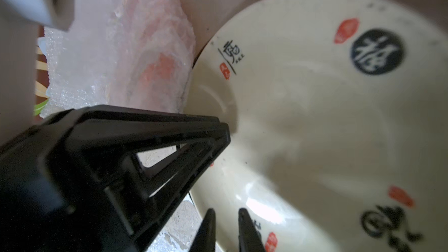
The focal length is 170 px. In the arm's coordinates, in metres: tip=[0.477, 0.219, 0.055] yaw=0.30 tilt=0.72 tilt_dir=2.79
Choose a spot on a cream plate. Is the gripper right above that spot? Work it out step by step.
Cream plate: pixel (311, 128)
Where the gripper would land: (248, 199)
Offset right in the picture ≈ 0.038 m
Offset up in the picture ≈ 0.047 m
Picture right, in the arm's axes = (cos(yaw), sin(yaw)) = (cos(0.30), sin(0.30)) = (0.955, 0.296)
Picture up, in the arm's axes = (-sin(yaw), cos(yaw)) = (-0.296, 0.955)
Move = offset right × picture right + offset up × picture up = 0.038 × (0.955, 0.296) + 0.047 × (-0.296, 0.955) = (0.022, 0.056) m
New position = tip + move = (0.477, 0.219) + (0.022, 0.056) = (0.499, 0.275) m
Distance to move = √(0.022² + 0.056²) = 0.060 m
Lined up (within 0.02 m)? 0.060 ≥ 0.02, so no
